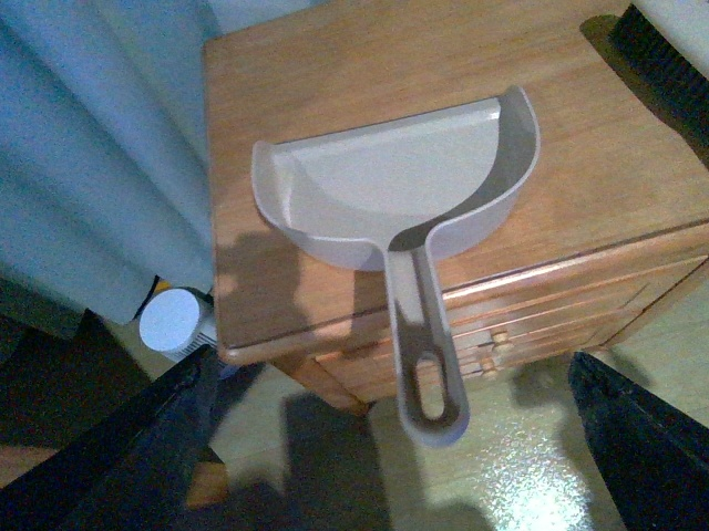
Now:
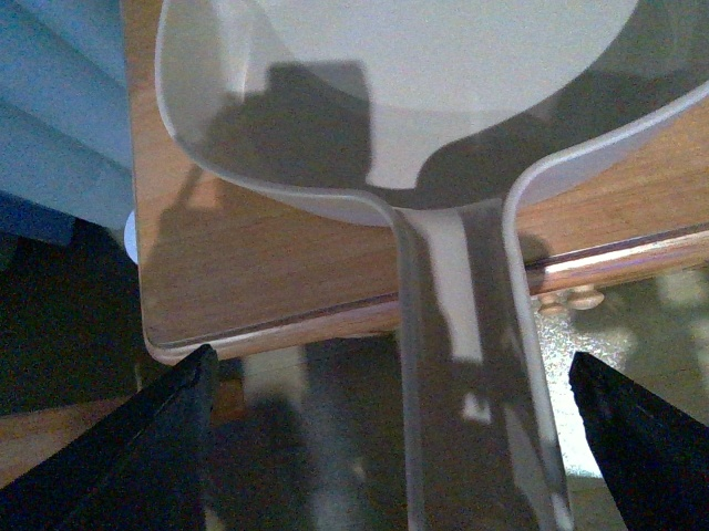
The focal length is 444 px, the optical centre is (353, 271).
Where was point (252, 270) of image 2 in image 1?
[290, 300]
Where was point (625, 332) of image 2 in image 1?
[556, 407]
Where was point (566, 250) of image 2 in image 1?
[467, 281]
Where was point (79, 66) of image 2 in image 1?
[137, 191]
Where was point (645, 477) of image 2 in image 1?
on the gripper
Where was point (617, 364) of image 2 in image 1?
[554, 432]
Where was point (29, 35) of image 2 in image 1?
[111, 170]
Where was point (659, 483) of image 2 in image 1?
on the gripper
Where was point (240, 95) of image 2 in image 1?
[285, 204]
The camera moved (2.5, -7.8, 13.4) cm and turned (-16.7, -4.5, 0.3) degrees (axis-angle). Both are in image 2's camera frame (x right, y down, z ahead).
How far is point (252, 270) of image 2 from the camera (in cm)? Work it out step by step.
In image 1: (290, 300)
Lens distortion: small
Without the rotation = (290, 300) rotated by (16.7, 4.5, -0.3) degrees = (324, 169)
Parallax in y = 169 - 270 = -101 px
Pixels from centre = 169 - 271 = -102 px
Depth = (focal length · move down - pixels from centre · move ahead) / parallax = (444 · (-7.8) - (-102) · 13.4) / (-101) = (-3463.2 - (-1366.8)) / (-101) = -2096.4 / (-101) = 20.8 cm
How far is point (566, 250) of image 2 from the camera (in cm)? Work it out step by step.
In image 1: (467, 281)
Lens distortion: small
Without the rotation = (467, 281) rotated by (16.7, 4.5, -0.3) degrees = (510, 146)
Parallax in y = 146 - 250 = -104 px
Pixels from centre = 146 - 271 = -125 px
Depth = (focal length · move down - pixels from centre · move ahead) / parallax = (444 · (-7.8) - (-125) · 13.4) / (-104) = (-3463.2 - (-1675)) / (-104) = -1788.2 / (-104) = 17.2 cm
